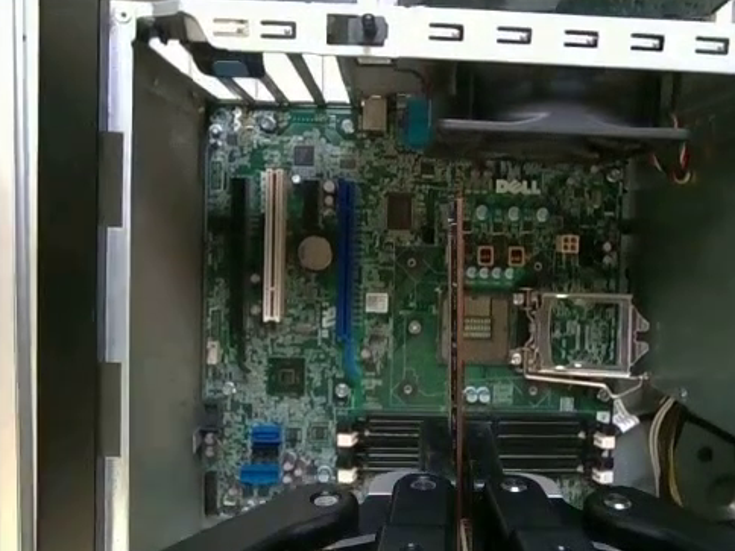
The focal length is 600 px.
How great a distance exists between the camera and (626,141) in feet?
0.718

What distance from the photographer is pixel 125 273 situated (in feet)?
0.676

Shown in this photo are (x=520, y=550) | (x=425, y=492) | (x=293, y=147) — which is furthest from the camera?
(x=293, y=147)

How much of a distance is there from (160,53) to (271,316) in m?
0.150

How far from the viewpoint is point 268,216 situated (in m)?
0.340

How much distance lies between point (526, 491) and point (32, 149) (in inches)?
14.14

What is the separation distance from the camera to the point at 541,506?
4.16 inches

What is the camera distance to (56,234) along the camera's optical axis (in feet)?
0.657

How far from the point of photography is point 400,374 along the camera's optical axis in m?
0.357

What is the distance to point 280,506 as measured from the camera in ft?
0.353

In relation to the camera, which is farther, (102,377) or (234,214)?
(234,214)

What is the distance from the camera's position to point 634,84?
8.06 inches

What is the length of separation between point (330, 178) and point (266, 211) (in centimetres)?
4.2

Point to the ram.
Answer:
(457, 296)

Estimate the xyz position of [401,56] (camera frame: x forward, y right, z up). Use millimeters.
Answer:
(191, 11, 71)

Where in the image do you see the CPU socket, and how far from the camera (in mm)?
[485,328], 351 mm

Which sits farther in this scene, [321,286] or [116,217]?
[321,286]

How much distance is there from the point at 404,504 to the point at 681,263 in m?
0.242

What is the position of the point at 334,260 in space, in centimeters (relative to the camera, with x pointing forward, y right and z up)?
(35.3, -1.8, 0.9)
